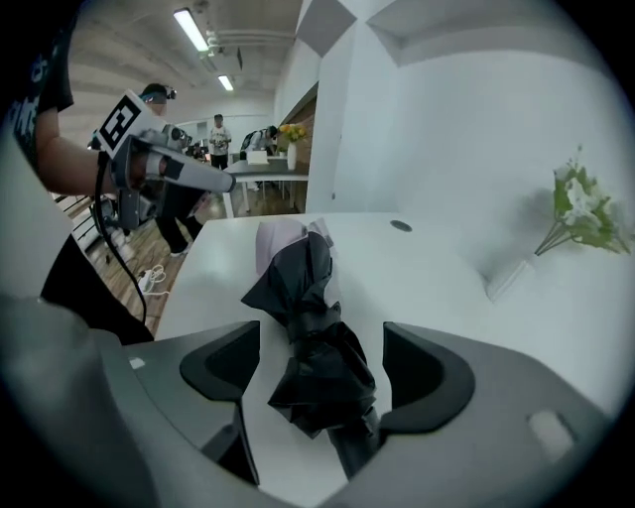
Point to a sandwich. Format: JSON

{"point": null}

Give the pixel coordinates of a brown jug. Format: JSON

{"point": null}

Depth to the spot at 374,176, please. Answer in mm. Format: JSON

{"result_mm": 572}

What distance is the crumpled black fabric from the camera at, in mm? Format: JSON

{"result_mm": 107}

